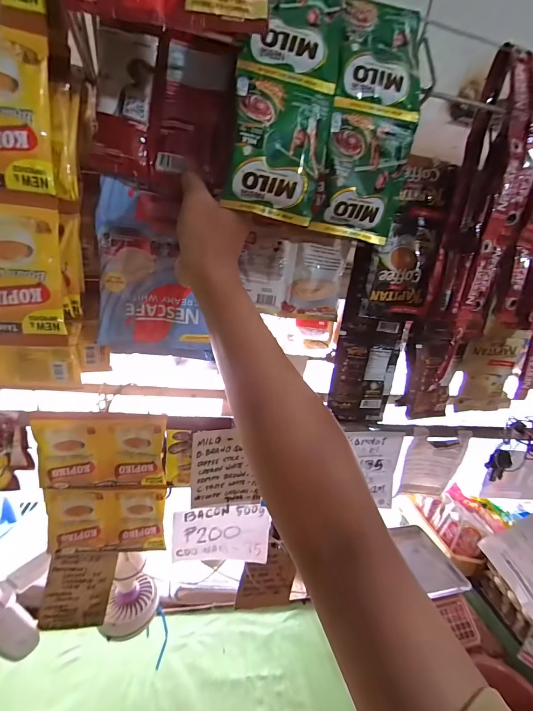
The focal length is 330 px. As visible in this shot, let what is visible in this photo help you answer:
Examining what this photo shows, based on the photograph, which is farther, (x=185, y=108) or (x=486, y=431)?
(x=486, y=431)

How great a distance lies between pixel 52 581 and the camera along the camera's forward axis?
69.6 cm

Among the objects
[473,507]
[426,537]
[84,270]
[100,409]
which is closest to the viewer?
[84,270]

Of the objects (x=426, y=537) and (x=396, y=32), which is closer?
(x=396, y=32)

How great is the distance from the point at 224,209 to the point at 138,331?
6.91 inches

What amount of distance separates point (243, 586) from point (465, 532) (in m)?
0.841

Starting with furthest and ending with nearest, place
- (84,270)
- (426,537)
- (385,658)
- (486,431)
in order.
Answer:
1. (426,537)
2. (486,431)
3. (84,270)
4. (385,658)

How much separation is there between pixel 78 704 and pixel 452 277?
51.07 inches

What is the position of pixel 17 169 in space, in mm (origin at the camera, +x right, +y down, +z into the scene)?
(-185, -139, 244)

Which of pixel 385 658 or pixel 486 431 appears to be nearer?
pixel 385 658

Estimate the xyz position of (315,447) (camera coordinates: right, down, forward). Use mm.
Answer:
(37, 69, 252)

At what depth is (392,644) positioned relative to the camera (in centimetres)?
19.1

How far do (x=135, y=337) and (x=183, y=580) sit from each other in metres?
1.153

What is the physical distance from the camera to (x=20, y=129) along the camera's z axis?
237 mm

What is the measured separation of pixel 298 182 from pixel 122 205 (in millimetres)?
185

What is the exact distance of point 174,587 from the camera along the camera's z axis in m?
1.186

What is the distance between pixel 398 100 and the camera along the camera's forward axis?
290mm

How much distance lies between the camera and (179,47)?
0.975 feet

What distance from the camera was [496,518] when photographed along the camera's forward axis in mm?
1251

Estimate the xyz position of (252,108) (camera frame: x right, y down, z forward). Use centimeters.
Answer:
(-1.1, -20.1, 26.6)

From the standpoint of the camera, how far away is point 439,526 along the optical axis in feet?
3.960

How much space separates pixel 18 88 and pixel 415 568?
4.636 feet

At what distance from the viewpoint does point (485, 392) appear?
0.539 metres
